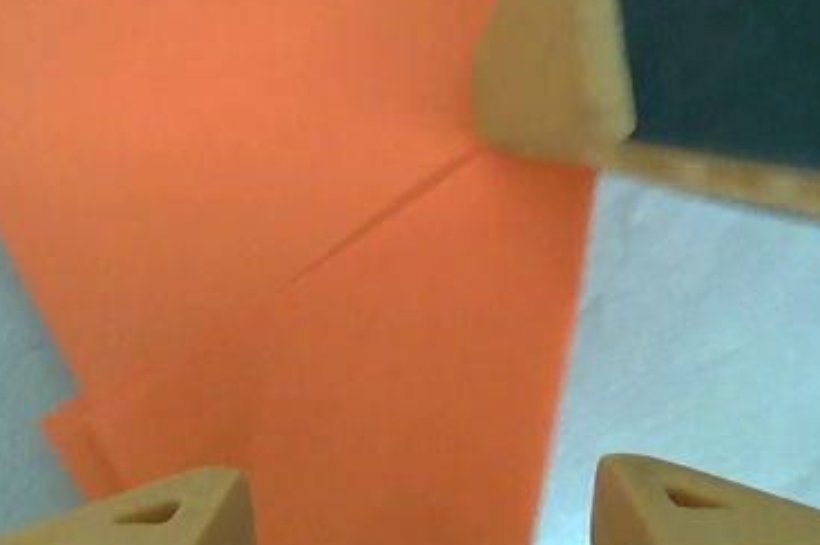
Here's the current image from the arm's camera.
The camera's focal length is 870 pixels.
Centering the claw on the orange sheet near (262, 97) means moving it 0.03m to the left and 0.02m up.
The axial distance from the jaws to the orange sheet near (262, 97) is 0.08m.
